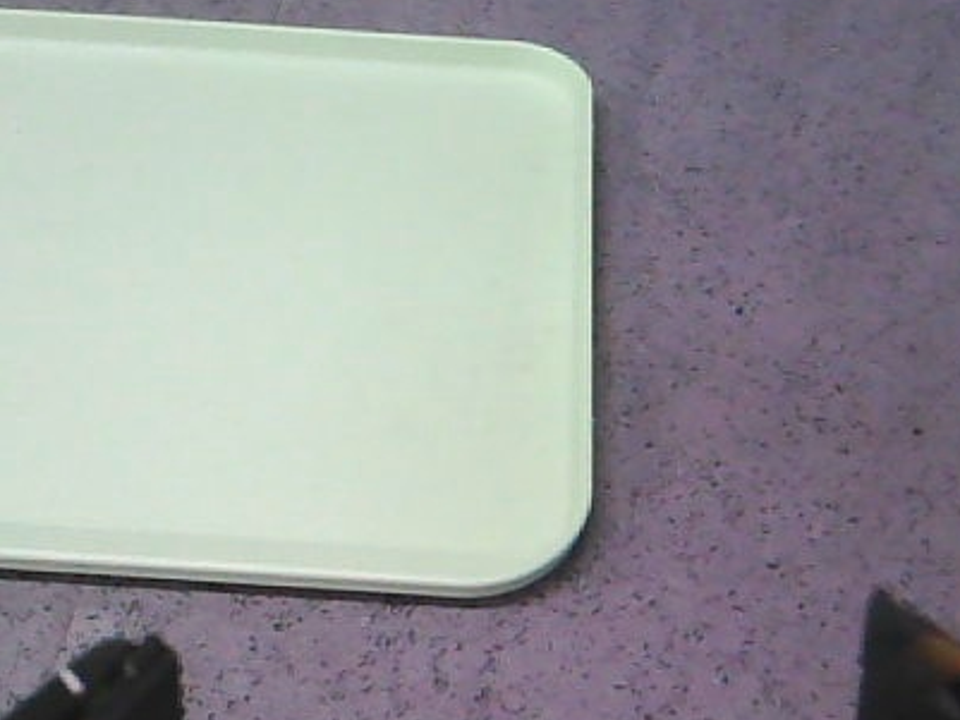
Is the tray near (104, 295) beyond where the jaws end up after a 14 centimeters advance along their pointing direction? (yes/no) yes
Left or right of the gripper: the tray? left
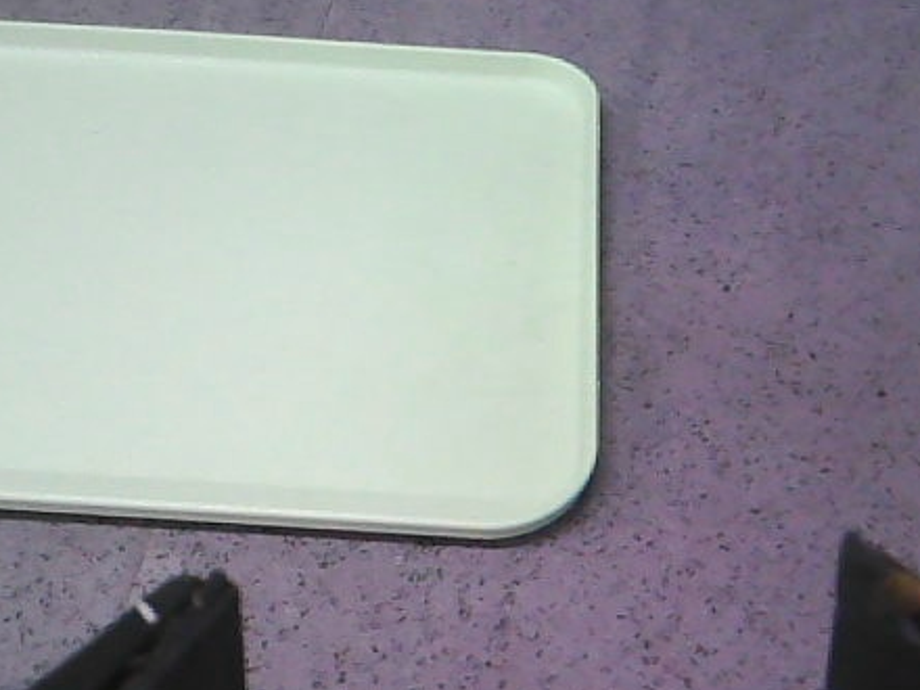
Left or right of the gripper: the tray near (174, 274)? left
